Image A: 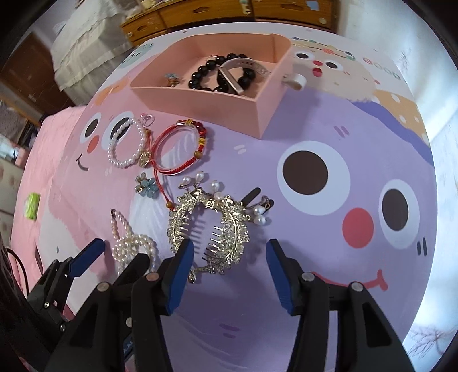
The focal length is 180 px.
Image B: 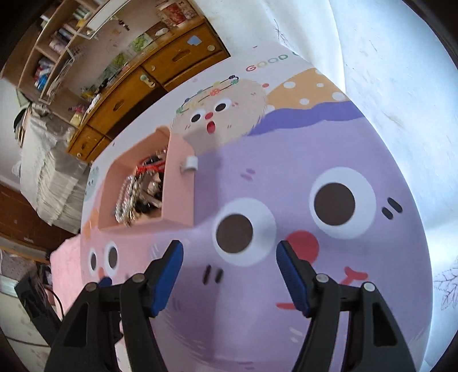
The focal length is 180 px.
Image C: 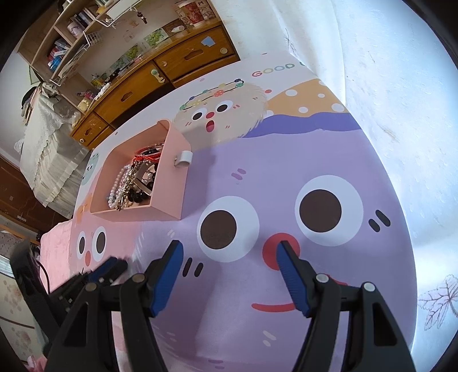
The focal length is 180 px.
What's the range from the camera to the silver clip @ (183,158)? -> 0.190 m.
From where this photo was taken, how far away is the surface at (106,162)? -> 0.264 m.
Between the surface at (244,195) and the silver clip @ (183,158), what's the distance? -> 0.080 m.
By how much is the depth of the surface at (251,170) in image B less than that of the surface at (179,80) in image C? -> 0.502 m.
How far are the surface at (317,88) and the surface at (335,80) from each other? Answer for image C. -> 0.037 m.
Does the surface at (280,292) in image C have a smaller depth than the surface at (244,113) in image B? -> Yes.
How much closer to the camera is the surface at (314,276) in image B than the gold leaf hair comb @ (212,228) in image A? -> 0.067 m.
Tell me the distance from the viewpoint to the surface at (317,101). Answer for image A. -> 0.152 m.
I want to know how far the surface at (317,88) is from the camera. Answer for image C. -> 0.197 m.
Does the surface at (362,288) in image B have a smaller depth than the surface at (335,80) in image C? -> Yes.
